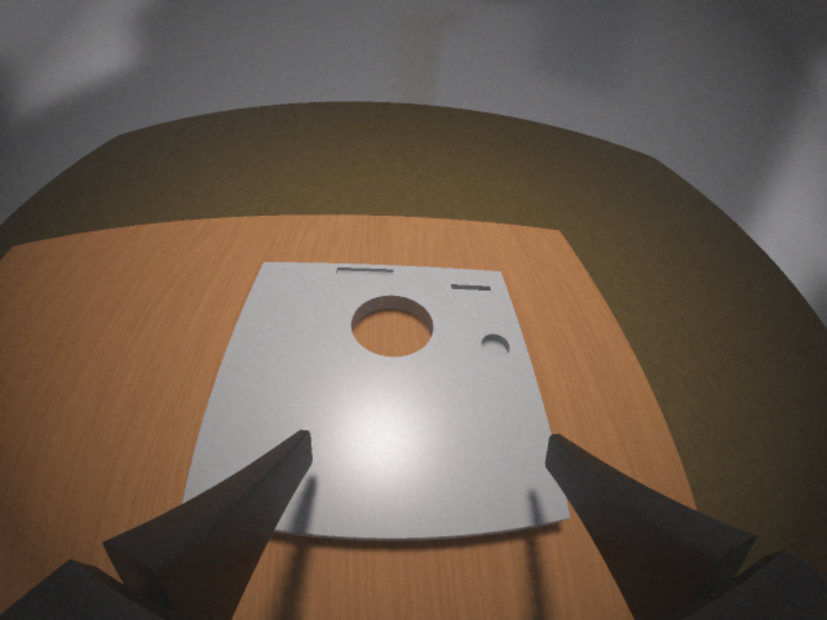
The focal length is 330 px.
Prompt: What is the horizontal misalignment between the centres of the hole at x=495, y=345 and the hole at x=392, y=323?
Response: approximately 0.07 m

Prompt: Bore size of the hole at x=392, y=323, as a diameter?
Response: approximately 0.05 m

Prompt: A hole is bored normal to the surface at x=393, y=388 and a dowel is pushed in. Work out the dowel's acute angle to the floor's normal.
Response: approximately 0 deg

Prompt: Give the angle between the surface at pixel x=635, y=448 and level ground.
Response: approximately 0 deg

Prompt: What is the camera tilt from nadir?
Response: approximately 45 deg

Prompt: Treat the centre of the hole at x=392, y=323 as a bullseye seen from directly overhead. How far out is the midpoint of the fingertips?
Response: approximately 0.10 m

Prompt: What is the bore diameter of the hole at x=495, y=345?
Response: approximately 0.02 m

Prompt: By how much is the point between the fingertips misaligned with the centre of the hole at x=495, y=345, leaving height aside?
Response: approximately 0.10 m

